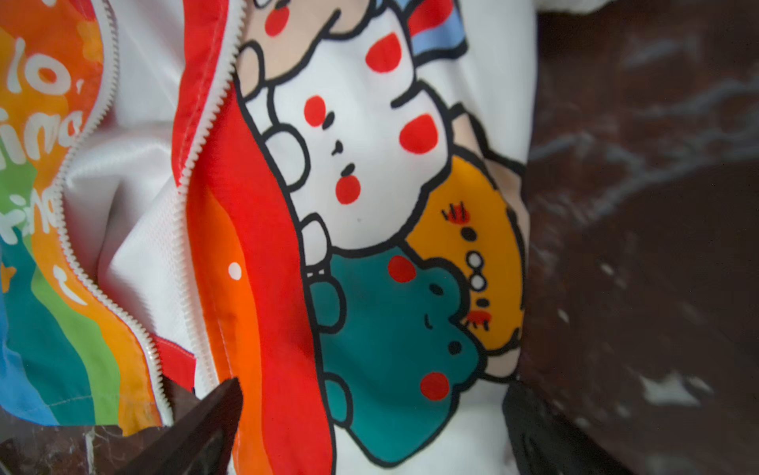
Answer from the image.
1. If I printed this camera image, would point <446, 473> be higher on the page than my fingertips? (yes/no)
No.
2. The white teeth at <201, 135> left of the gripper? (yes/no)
Yes
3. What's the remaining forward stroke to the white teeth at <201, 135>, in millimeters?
The white teeth at <201, 135> is 74 mm ahead.
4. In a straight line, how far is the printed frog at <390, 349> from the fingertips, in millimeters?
16 mm away.
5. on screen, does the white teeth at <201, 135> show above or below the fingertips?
In the shot, the white teeth at <201, 135> is above the fingertips.
